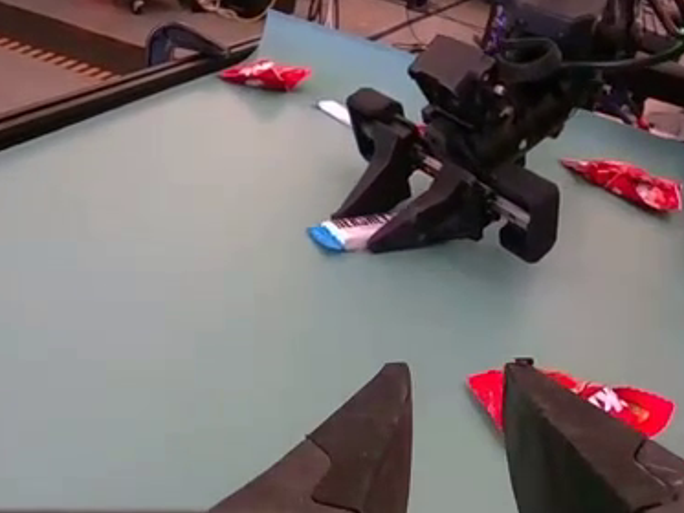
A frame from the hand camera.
Query: Depth reading at the table at column 180, row 297? Report lengths in cm.
Result: I'd estimate 32.3 centimeters.
Query: Please determine how far apart the table at column 180, row 297 and pixel column 193, row 54 are. Report lengths in cm.
Result: I'd say 40.0 centimeters.
Query: which is deeper pixel column 382, row 54 or pixel column 72, row 81
Result: That's pixel column 72, row 81.
Query: depth of pixel column 552, row 103
Report lengths in cm.
Result: 38.4 centimeters.
Query: What's the distance between pixel column 382, row 54 and pixel column 178, row 0? Report lengths in cm.
Result: Straight line: 392.4 centimeters.
